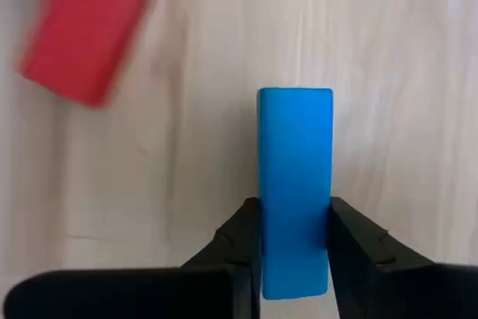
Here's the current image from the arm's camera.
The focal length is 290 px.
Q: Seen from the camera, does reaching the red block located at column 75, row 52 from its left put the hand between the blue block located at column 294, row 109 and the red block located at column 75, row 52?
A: no
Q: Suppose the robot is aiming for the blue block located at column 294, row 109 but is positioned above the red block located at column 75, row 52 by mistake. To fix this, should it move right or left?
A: right
